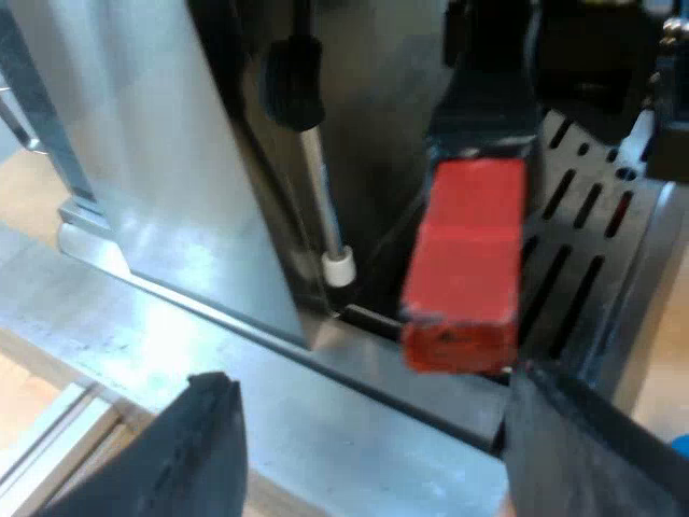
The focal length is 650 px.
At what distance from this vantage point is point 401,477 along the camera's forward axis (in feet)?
0.83

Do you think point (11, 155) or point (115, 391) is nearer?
point (115, 391)

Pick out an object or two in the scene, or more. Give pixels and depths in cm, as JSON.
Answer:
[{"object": "espresso machine", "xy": [151, 183], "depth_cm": 27.4}]

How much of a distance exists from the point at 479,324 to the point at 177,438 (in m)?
0.06

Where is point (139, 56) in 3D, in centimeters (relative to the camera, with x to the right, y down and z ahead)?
(-7.1, -7.3, 21.9)

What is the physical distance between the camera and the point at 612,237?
12.41 inches

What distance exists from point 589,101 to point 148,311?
223mm

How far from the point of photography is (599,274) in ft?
0.99

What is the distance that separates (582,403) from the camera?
98 mm

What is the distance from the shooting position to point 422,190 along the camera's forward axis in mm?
351

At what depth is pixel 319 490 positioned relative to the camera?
0.25 m

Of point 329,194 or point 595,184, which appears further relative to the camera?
point 595,184

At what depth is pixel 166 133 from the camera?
0.24 m

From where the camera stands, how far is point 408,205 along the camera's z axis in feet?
1.12

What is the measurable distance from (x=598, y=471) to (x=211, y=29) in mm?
166

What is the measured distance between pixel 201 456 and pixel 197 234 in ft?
0.64

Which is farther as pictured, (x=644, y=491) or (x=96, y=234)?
(x=96, y=234)

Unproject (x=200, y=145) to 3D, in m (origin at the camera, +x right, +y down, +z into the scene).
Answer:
(-0.054, -0.046, 0.234)
